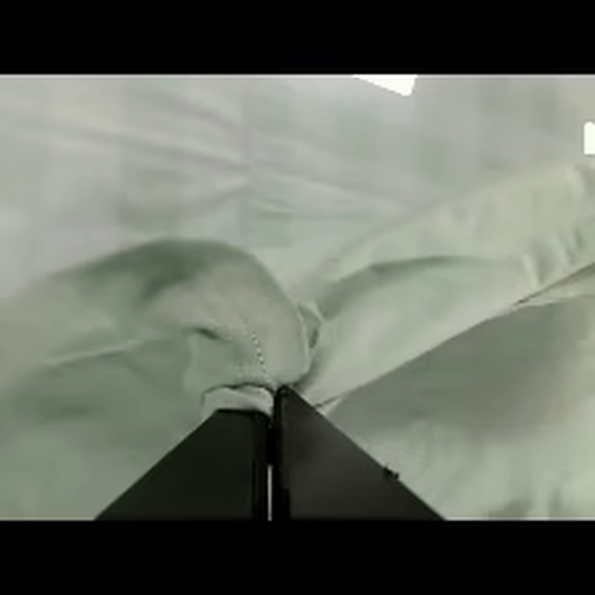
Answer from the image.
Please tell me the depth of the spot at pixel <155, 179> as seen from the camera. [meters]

0.365 meters, roughly.

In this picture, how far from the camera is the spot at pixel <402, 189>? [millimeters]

Roughly 477 millimeters from the viewpoint.

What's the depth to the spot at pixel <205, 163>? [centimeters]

It's about 38.4 centimeters away.

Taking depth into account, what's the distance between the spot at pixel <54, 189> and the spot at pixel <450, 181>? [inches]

That's roughly 12.3 inches.

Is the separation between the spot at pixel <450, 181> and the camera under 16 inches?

no

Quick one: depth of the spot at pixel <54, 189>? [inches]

Looks like 13.0 inches.

